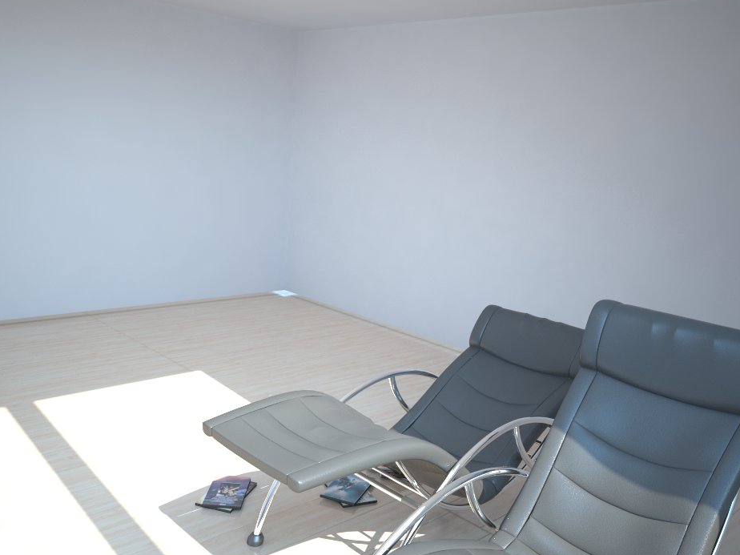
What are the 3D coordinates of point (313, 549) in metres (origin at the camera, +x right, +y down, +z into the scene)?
(-0.25, 1.22, 3.19)

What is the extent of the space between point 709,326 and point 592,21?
11.3 ft

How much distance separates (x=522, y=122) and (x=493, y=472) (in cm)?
384

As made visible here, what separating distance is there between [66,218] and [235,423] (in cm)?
438

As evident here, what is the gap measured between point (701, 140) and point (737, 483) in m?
3.12

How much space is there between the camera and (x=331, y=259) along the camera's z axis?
7670mm

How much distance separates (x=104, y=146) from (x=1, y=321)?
1.80 m

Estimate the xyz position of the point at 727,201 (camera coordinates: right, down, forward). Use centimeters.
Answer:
(238, -51, 473)

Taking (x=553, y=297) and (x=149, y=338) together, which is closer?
(x=553, y=297)

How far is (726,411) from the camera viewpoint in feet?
8.27

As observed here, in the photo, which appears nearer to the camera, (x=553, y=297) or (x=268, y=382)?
(x=268, y=382)

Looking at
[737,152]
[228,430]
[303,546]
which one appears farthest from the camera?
[737,152]

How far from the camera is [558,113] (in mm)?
5582

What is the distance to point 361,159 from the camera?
284 inches

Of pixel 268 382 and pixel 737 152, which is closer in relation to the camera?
pixel 737 152

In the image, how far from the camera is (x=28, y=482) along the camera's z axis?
11.7ft

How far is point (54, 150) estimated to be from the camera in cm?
622

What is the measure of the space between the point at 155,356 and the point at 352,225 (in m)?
2.58

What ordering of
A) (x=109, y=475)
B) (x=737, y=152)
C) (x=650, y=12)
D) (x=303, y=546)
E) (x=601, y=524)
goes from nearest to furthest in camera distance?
1. (x=601, y=524)
2. (x=303, y=546)
3. (x=109, y=475)
4. (x=737, y=152)
5. (x=650, y=12)

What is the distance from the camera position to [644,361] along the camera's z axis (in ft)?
8.95

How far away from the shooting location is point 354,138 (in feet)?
23.9

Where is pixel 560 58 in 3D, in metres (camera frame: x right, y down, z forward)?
(1.48, -1.71, 5.54)

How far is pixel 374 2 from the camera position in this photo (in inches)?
229
